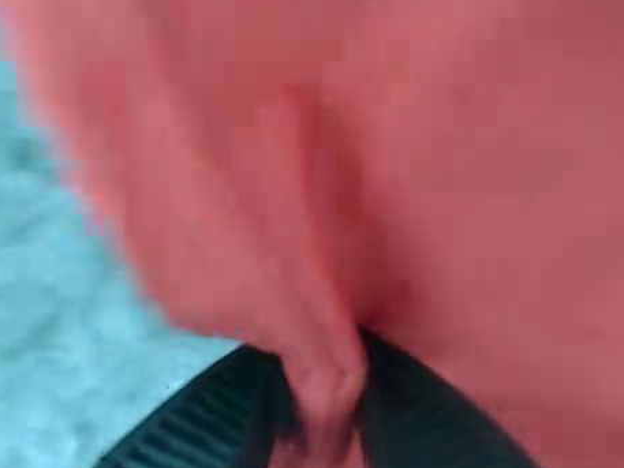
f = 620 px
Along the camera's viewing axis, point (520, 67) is 3.7 inches out.
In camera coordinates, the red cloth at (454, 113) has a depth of 3.8 inches.
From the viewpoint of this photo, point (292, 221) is 4.1 inches away.
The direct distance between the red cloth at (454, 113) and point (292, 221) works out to 1.3 inches.
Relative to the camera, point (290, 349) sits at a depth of 4.5 inches.
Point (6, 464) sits 5.3 inches from the camera.
